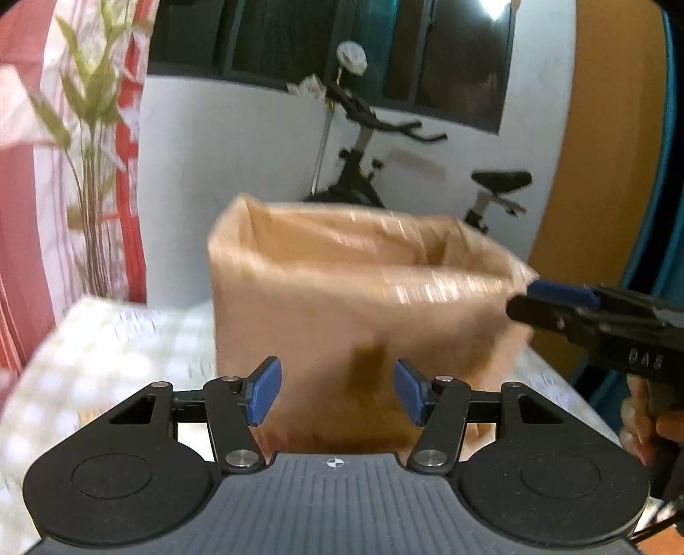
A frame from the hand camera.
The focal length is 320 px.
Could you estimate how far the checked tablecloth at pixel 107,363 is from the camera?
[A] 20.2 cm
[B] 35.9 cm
B
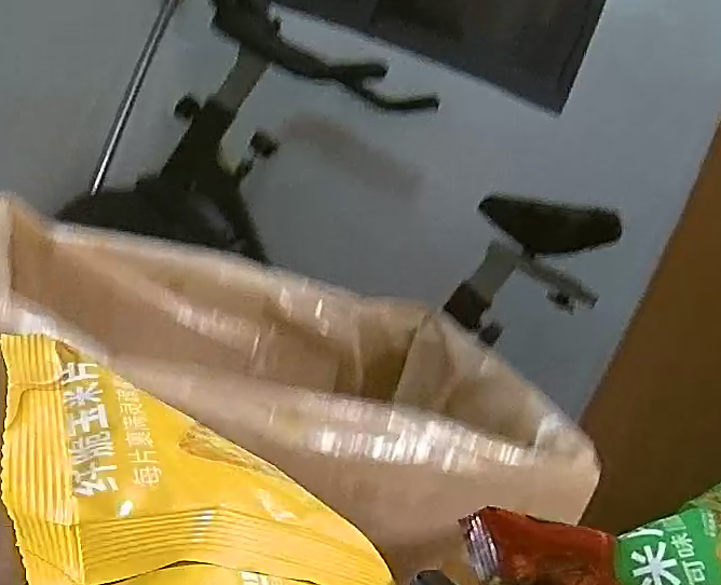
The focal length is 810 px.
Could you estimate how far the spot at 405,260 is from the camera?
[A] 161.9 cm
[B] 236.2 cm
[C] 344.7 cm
A
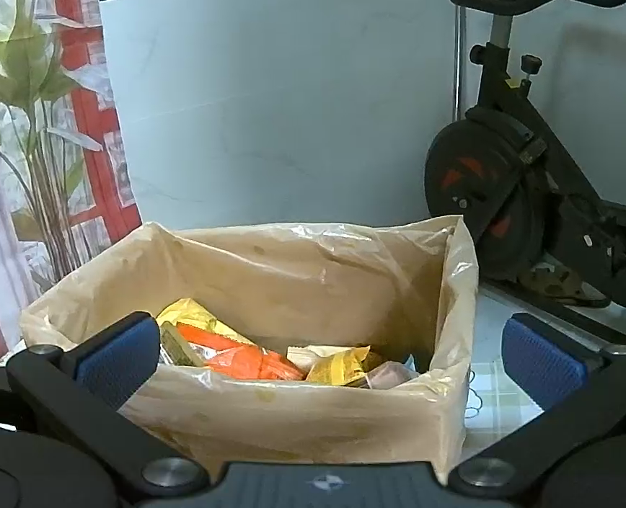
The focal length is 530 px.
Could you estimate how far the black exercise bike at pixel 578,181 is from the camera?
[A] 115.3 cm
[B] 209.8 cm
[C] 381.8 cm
A
